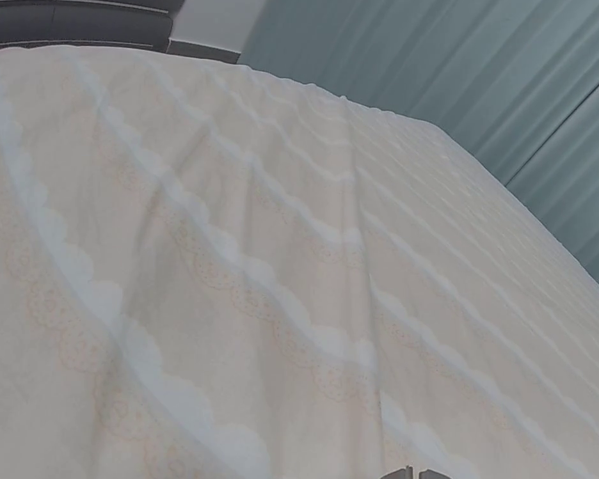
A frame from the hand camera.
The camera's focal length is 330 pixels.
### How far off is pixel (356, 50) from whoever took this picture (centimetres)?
157.5 cm

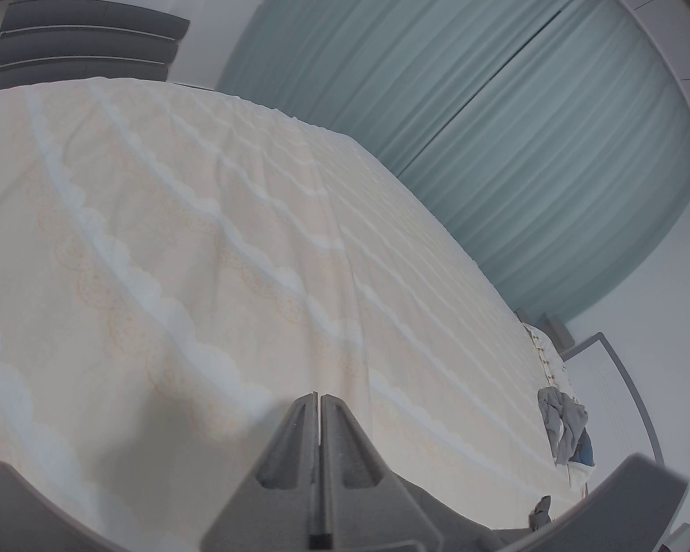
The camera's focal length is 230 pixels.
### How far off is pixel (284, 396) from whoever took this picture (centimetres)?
10.8 cm

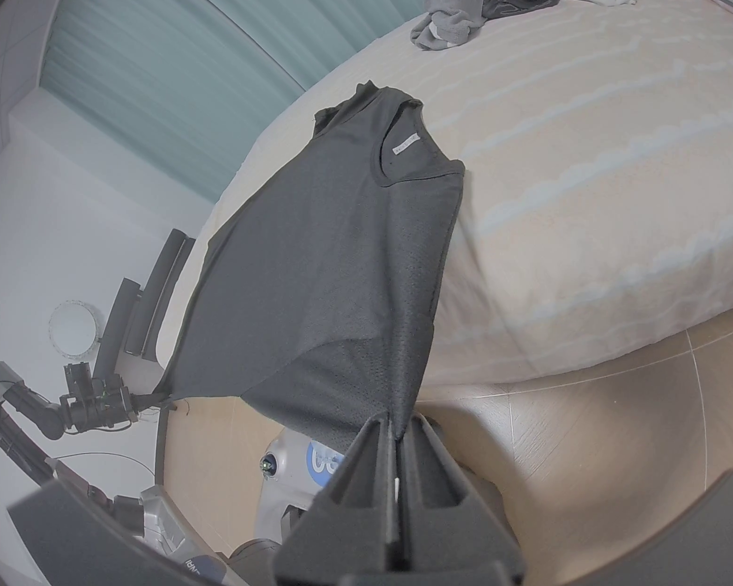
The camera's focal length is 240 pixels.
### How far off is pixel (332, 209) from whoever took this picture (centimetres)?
25.4 cm

